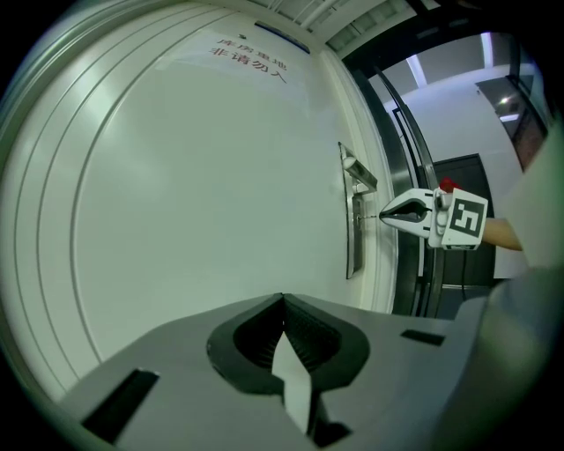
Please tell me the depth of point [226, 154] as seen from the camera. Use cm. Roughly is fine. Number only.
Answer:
15
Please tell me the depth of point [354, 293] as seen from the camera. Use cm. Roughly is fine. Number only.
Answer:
29
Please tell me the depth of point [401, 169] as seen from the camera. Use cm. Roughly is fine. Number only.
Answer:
47
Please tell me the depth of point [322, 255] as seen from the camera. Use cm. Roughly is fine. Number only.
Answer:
23
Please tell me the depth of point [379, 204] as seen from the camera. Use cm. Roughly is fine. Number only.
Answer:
33
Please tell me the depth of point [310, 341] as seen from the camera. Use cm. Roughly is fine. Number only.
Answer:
7
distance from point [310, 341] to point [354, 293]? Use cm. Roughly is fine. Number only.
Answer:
29
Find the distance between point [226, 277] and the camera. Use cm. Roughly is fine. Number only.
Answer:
14
